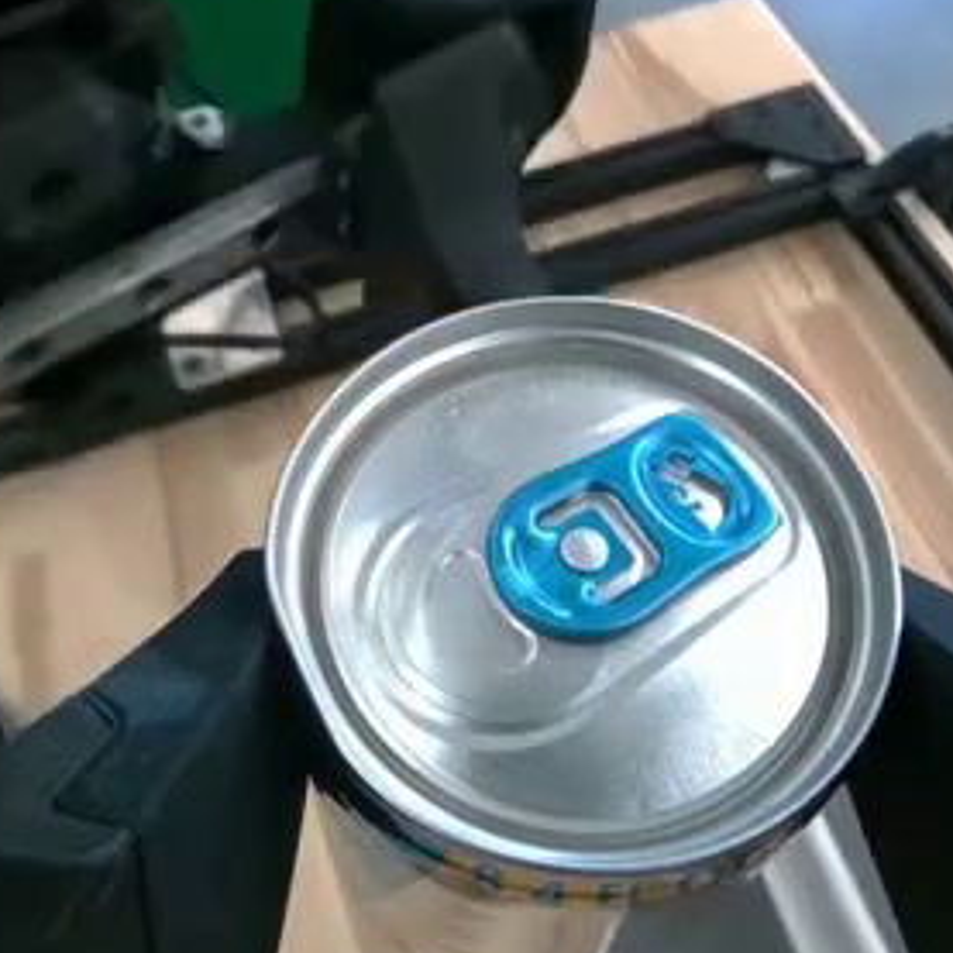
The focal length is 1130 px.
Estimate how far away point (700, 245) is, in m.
0.543
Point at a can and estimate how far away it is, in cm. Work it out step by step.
Position in the image: (586, 596)
Edges: (522, 302), (656, 900)
Size in pixels = √((656 - 522)² + (900 - 302)²) = 613 px
True size ≈ 5.2 cm
Distance = focal length × true size / size in pixels = 1130 × 5.2 / 613 = 9.6 cm
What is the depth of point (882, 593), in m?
0.091
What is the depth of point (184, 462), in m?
0.512
